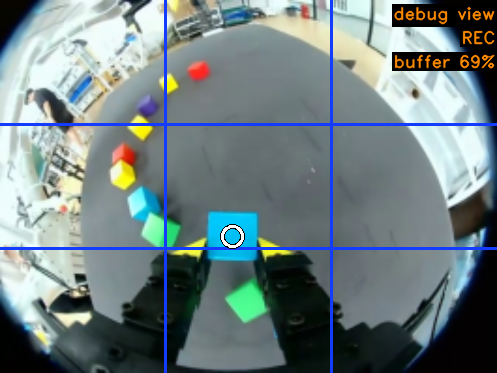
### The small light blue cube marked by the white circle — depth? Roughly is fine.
~9 cm.

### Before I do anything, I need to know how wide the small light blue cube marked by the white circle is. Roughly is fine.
~3 cm.

